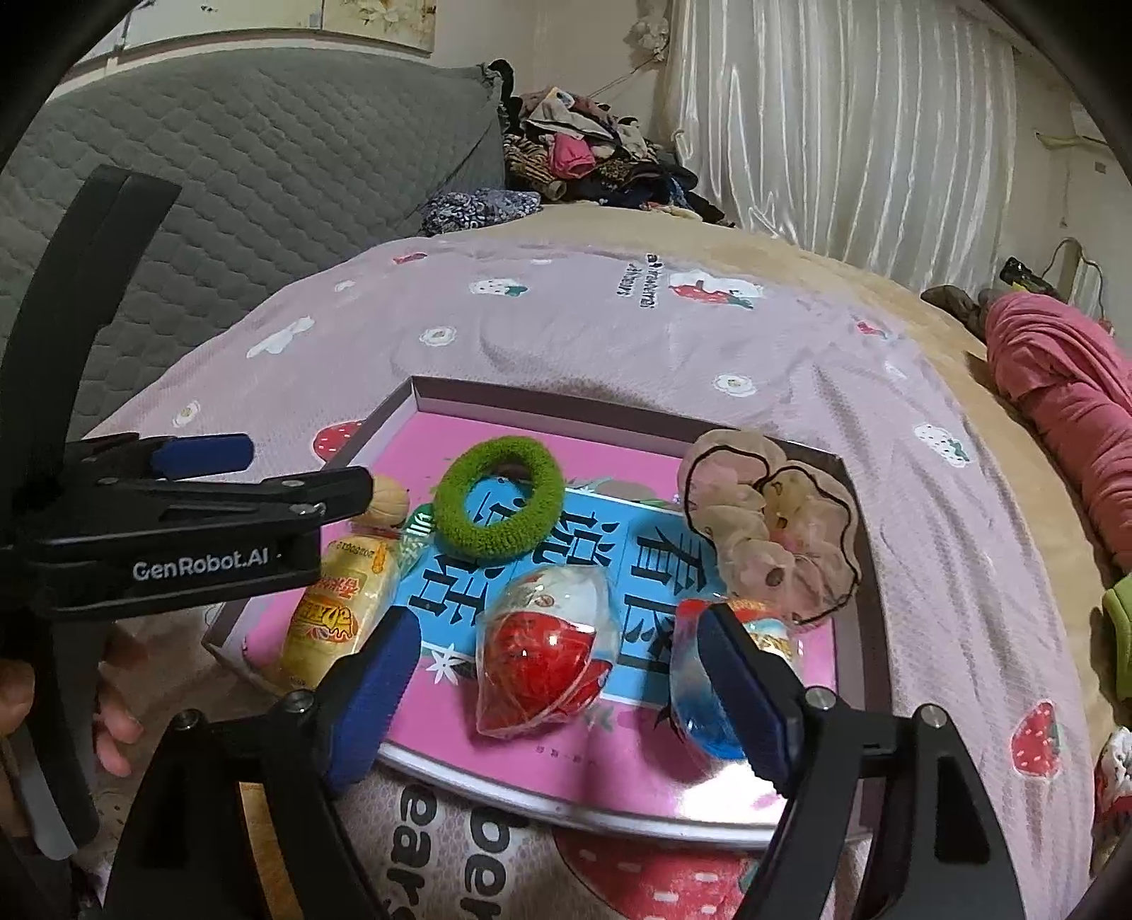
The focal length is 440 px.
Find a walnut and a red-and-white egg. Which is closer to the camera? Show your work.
Walnut: at (389, 499), depth ≈ 21.5 cm
Red-and-white egg: at (545, 650), depth ≈ 13.5 cm
Comparison: 13.5 < 21.5
Answer: red-and-white egg
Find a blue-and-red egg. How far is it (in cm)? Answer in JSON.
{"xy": [697, 708], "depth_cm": 13.4}
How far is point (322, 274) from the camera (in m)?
0.549
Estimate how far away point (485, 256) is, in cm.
59.8
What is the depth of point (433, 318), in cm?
41.6
